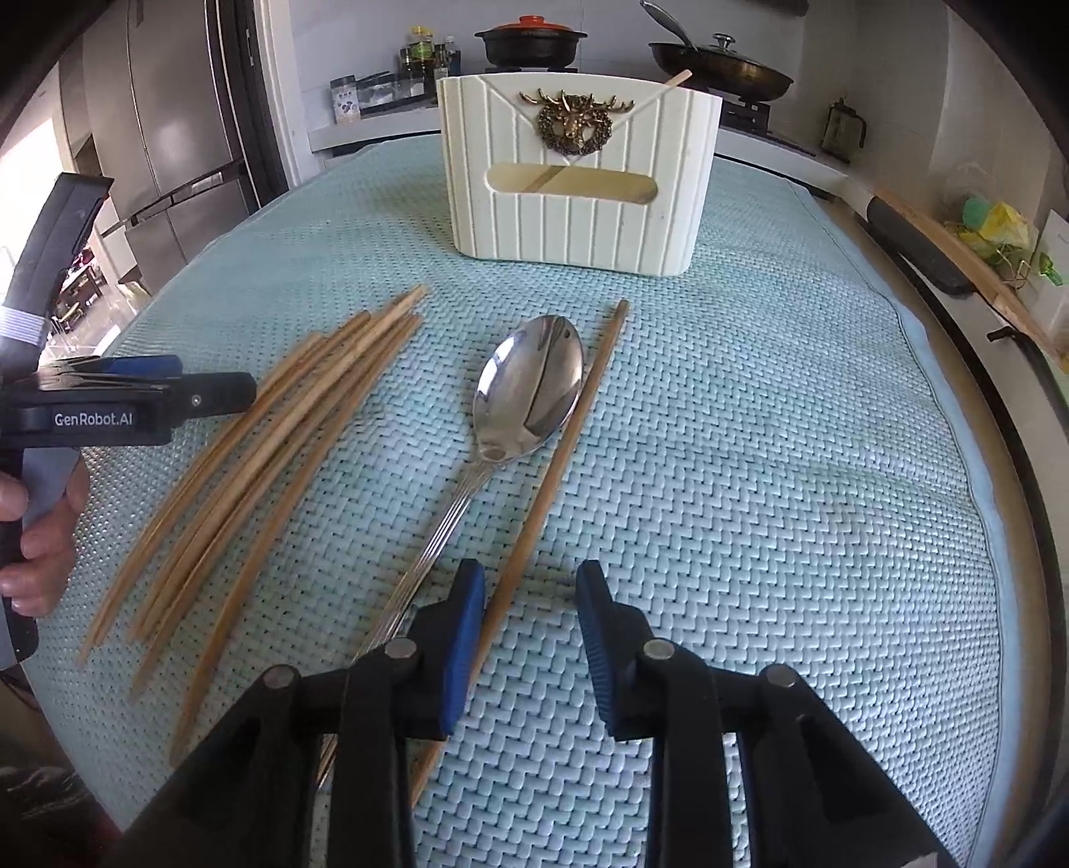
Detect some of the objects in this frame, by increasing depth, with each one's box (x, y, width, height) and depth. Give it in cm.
1. wooden chopstick: [131, 285, 295, 355], 12.7 cm
2. metal spoon: [318, 315, 266, 470], 15.0 cm
3. white utensil holder: [439, 72, 283, 204], 17.8 cm

